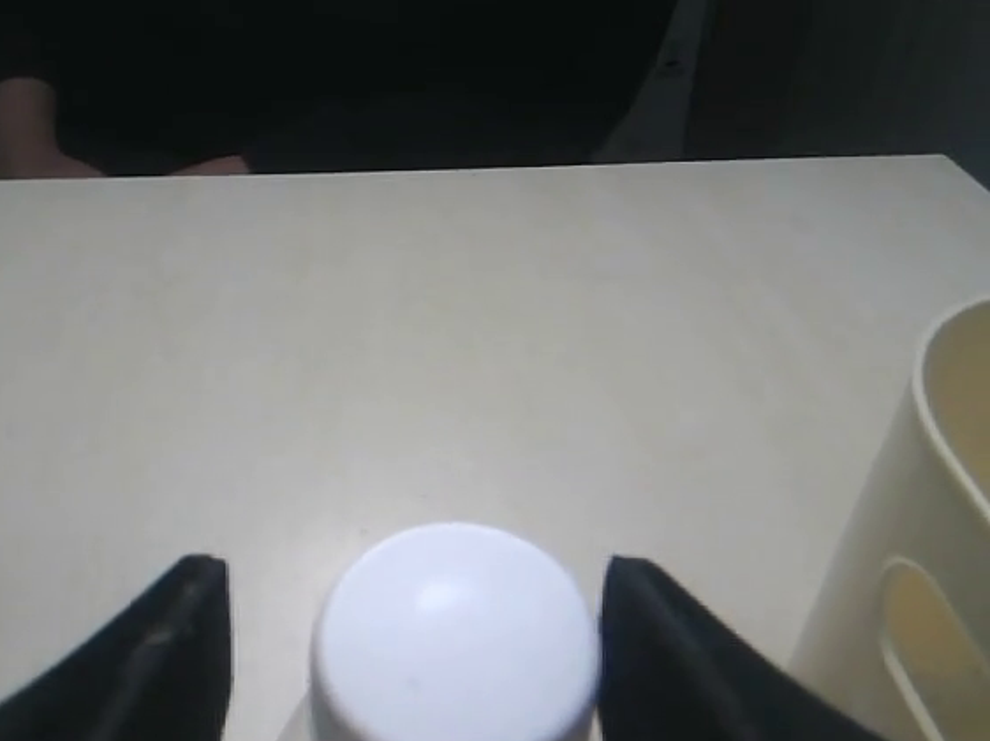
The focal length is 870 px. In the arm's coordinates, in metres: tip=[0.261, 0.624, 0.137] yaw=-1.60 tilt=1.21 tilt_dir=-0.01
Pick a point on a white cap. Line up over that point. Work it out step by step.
White cap: pixel (453, 660)
Spot straight below the gripper: (419, 615)
Error right in the image ≈ 0.005 m
Error up in the image ≈ -0.008 m
Image right, in the arm's axes = (cos(yaw), sin(yaw)) = (cos(-1.60), sin(-1.60)) = (-0.029, -1.000)
Image up, in the arm's axes = (-sin(yaw), cos(yaw)) = (1.000, -0.029)
Move = error right * image right + error up * image up = 0.005 * (-0.029, -1.000) + (-0.008) * (1.000, -0.029) = (-0.008, -0.005) m
New position = tip + move = (0.261, 0.624) + (-0.008, -0.005) = (0.253, 0.619) m
Distance to move = sqrt((-0.008)^2 + (-0.005)^2) = 0.009 m
Lined up to begin with (within 0.02 m)? 0.009 < 0.02, so yes
